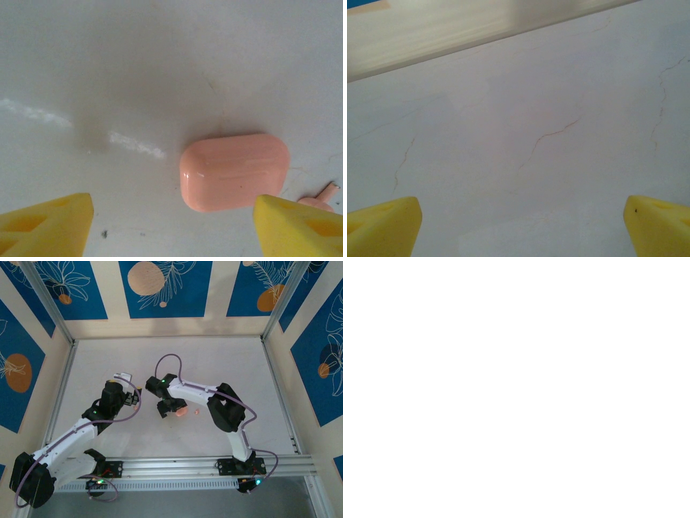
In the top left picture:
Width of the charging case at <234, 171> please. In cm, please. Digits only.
4.0
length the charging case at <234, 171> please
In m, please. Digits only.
0.061
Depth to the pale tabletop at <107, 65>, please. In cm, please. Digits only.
9.5
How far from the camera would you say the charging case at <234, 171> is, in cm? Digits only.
10.8
